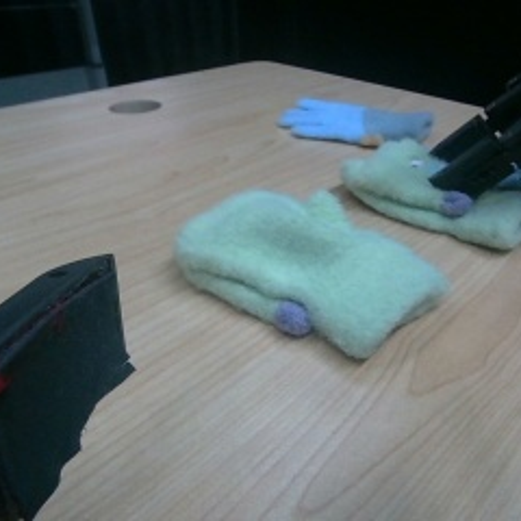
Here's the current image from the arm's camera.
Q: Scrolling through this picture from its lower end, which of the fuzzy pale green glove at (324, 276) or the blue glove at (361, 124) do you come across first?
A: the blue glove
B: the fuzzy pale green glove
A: B
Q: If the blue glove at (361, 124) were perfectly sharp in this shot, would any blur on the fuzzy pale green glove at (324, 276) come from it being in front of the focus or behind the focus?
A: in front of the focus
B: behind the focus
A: A
